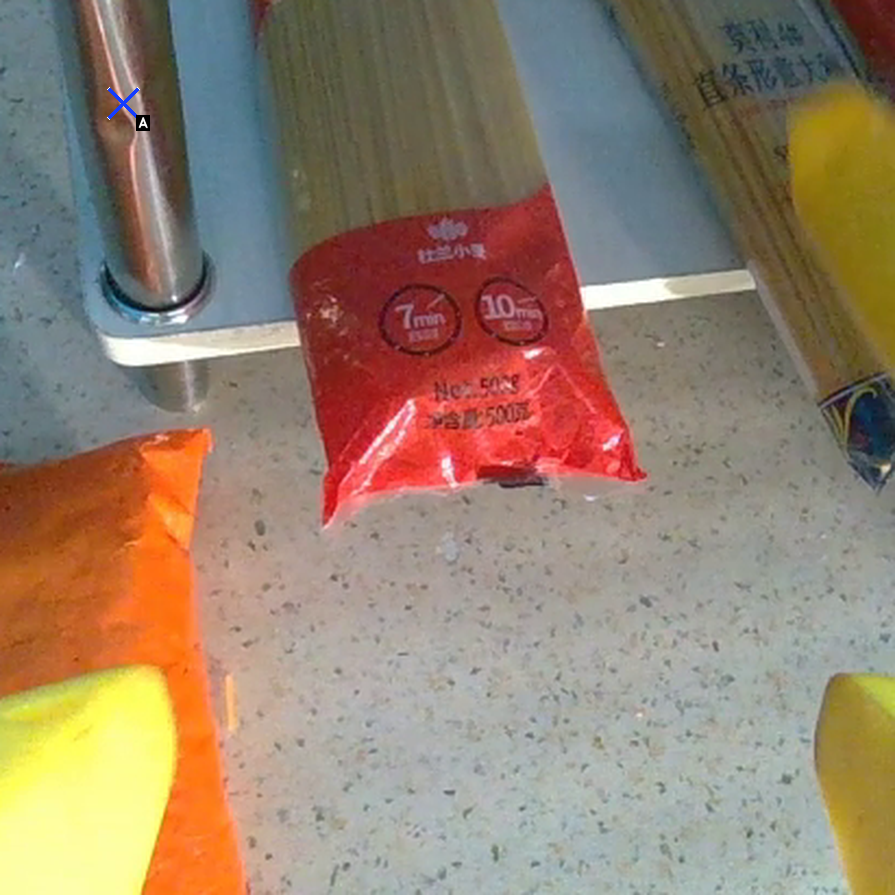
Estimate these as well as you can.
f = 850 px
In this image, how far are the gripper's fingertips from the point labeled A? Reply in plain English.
141 millimetres in a straight line.
